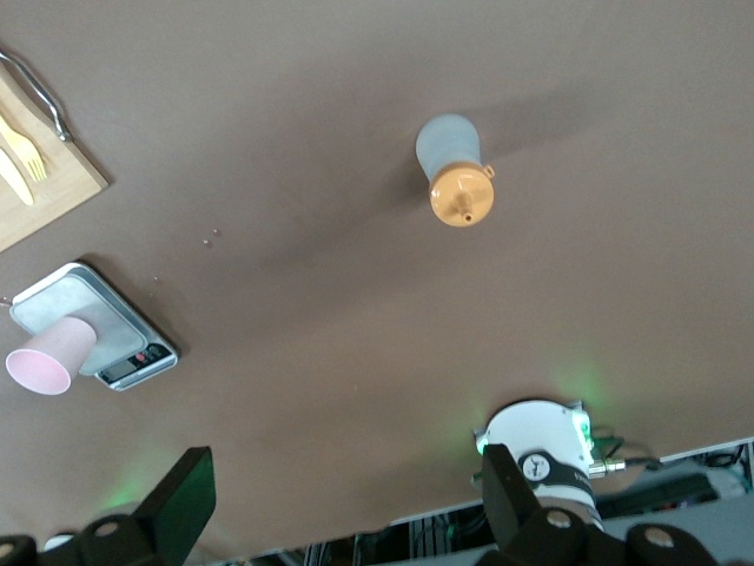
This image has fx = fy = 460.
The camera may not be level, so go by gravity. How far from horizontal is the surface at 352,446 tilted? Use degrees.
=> 0°
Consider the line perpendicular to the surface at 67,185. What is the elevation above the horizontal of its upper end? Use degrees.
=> 87°
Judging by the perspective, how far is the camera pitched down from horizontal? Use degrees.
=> 57°
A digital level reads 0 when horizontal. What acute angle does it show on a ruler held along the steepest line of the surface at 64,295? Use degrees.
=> 1°
